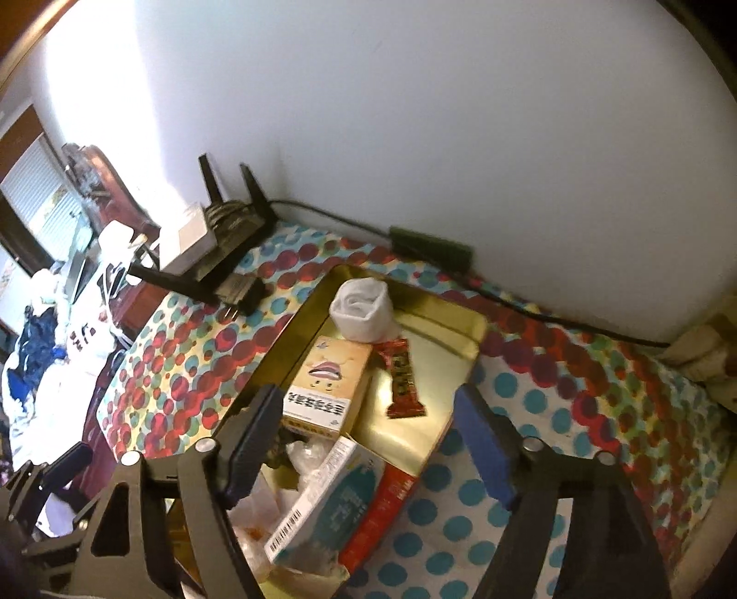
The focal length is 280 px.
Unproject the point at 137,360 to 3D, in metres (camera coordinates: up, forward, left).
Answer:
(-0.071, 0.313, 0.344)

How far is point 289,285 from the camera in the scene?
33.0 centimetres

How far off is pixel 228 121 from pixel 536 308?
450 mm

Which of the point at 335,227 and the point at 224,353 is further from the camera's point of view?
the point at 335,227

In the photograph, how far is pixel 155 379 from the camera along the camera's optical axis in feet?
0.96

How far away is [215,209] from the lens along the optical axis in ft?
1.20

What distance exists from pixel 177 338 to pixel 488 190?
40.6cm

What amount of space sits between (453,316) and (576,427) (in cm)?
16.1

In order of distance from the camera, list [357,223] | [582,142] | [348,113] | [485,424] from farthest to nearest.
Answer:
[357,223], [348,113], [582,142], [485,424]

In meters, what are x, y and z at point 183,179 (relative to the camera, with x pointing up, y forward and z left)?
(0.293, 0.475, 0.408)

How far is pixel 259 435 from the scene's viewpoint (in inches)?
3.21

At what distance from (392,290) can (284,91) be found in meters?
0.24

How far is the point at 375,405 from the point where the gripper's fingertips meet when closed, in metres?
0.12

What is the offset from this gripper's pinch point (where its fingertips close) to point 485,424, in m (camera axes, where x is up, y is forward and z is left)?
(0.000, -0.048, -0.037)

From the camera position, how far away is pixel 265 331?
0.993ft

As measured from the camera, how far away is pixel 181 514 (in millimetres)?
165

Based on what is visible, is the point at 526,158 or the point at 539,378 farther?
the point at 539,378

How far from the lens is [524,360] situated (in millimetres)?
236

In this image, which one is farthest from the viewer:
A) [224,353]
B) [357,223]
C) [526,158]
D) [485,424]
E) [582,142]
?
[357,223]

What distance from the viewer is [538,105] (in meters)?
0.13

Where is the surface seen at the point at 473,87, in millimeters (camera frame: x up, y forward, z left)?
(164, 147, -76)

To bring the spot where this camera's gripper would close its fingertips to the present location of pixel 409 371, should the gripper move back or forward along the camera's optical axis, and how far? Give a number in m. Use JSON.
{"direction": "forward", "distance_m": 0.093}

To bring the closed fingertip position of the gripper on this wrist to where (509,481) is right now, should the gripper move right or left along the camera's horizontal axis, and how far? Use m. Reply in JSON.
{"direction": "right", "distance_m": 0.037}

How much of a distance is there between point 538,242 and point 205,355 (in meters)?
0.38

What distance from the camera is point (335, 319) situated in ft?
0.75

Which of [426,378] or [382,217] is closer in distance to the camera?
[426,378]

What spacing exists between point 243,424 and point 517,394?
0.23 metres
